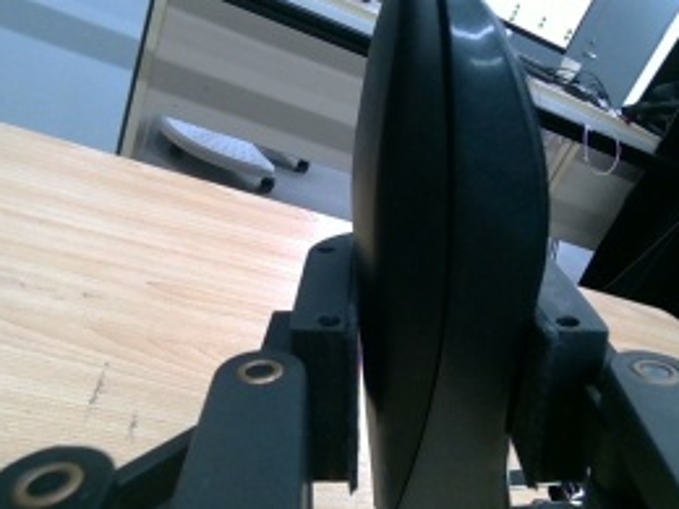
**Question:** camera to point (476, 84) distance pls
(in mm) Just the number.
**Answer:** 71

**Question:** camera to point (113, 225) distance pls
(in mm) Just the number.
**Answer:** 411

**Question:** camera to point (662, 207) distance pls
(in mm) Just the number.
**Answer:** 1398

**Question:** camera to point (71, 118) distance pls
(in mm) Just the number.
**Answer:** 1364

